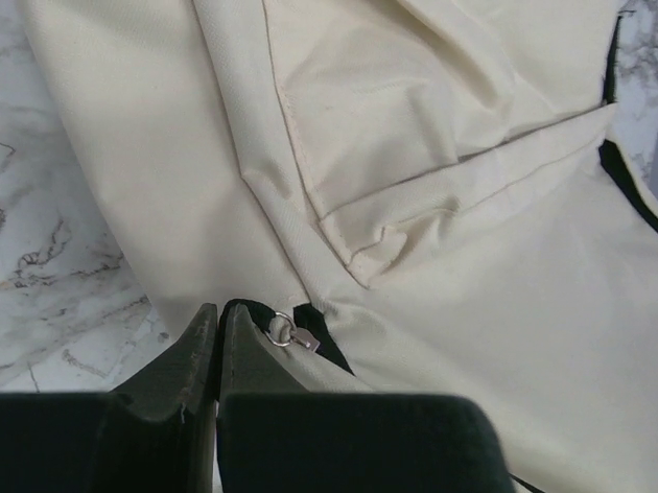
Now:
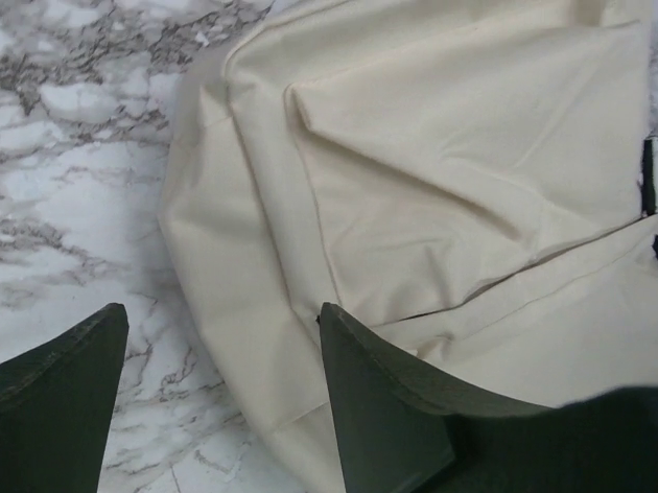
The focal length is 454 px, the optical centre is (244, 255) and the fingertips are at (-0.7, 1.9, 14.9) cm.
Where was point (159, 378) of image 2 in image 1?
[14, 257]
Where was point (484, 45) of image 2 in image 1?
out of view
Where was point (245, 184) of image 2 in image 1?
out of view
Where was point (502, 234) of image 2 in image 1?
[476, 97]
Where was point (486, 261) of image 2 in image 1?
[465, 126]
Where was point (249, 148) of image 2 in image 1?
out of view
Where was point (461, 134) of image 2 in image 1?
out of view
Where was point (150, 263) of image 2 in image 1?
[7, 96]
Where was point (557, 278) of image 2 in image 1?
[531, 160]
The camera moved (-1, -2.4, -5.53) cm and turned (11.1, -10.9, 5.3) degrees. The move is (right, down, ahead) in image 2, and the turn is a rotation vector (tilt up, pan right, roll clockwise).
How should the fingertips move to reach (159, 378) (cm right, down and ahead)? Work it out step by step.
Same point in image 1: (14, 257)
Lens distortion: small
Corrected for the turn = (14, 257) rotated by (-11.1, 10.9, -5.3) degrees = (115, 359)
Parallax in x = 115 - 159 = -44 px
Pixels from centre = 115 - 244 = -129 px
Depth = (focal length × move right - pixels from centre × move ahead) / parallax = (454 × (-1) - (-129) × (-5.53)) / (-44) = (-454 - 713.37) / (-44) = -1167.37 / (-44) = 26.5 cm
Right of the camera = (x - centre x) × depth / focal length = (159 - 244) × 26.5 / 454 = -5.0 cm
Down from the camera = (y - centre y) × depth / focal length = (378 - 255) × 26.5 / 454 = 7.2 cm
Offset = (right, down, depth) - fingertips = (-5.0, 7.2, 26.5) - (-0.7, 1.9, 14.9) = (-4.3, 5.3, 11.6) cm
Between the fingers? no
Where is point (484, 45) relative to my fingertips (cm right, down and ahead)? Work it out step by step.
Same point in image 1: out of view, so can't triangulate
Depth by eye ≈ 24.5 cm
Right of the camera ≈ 13.1 cm
Down from the camera ≈ -11.5 cm
Offset = (right, down, depth) - fingertips = (13.1, -11.5, 24.5) - (-0.7, 1.9, 14.9) = (13.8, -13.4, 9.6) cm
Between the fingers? no
